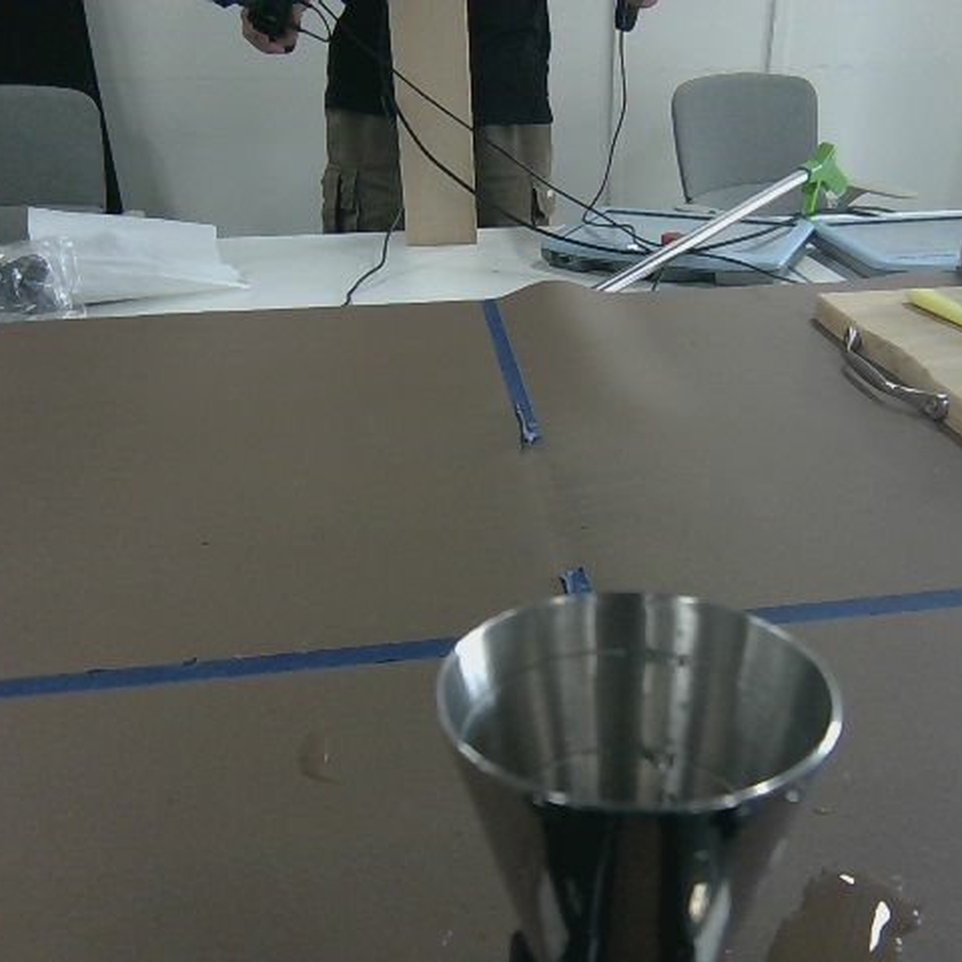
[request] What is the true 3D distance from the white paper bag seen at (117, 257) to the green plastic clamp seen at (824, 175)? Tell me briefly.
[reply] Approximately 89.6 cm.
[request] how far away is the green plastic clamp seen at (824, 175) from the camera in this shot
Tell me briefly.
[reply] Somewhere near 126.3 cm.
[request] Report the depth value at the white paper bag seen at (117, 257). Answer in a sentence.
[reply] The camera is 101.0 cm from the white paper bag seen at (117, 257).
